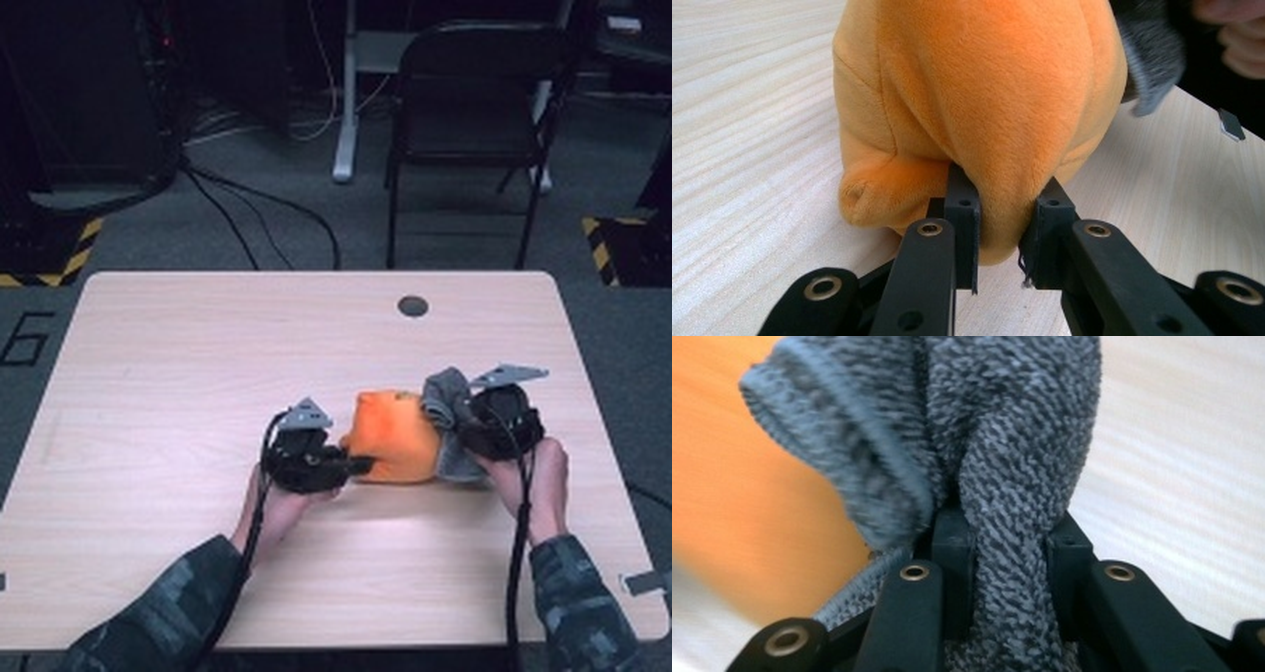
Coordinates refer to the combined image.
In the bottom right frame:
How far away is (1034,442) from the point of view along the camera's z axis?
0.252ft

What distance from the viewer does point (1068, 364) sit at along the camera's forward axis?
73mm

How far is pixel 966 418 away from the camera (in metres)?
0.08

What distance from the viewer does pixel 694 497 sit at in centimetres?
12.7

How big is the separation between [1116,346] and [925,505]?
239mm

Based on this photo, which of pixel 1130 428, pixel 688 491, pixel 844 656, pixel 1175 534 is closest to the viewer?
pixel 844 656

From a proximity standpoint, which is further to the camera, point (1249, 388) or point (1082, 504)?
point (1249, 388)

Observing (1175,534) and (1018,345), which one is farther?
(1175,534)

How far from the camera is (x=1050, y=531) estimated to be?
82 mm

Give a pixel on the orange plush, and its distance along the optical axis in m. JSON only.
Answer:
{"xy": [698, 463], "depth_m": 0.127}

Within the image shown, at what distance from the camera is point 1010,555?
7.7 cm

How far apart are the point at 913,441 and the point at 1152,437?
19.2cm

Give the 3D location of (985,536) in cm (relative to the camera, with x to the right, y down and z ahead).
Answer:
(0.4, 0.7, 7.8)

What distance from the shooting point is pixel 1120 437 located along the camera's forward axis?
0.22 m

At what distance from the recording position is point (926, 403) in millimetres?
81

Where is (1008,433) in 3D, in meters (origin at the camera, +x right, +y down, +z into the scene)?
(0.009, -0.015, 0.076)

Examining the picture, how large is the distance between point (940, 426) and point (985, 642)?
49 mm

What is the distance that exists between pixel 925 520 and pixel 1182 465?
0.19 meters
